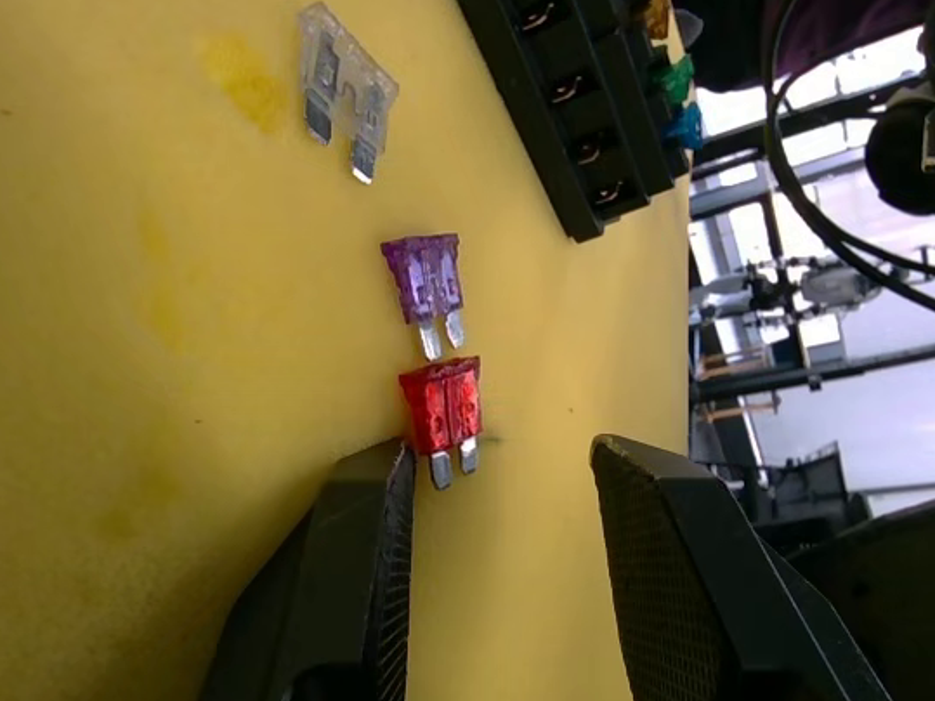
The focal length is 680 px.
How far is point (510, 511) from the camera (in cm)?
11.9
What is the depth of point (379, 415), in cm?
9.5
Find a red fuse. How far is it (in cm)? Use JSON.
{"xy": [441, 391], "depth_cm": 10.1}
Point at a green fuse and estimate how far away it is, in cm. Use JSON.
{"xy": [675, 78], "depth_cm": 16.4}
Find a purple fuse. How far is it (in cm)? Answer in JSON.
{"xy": [422, 261], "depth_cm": 10.6}
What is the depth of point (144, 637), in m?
0.061
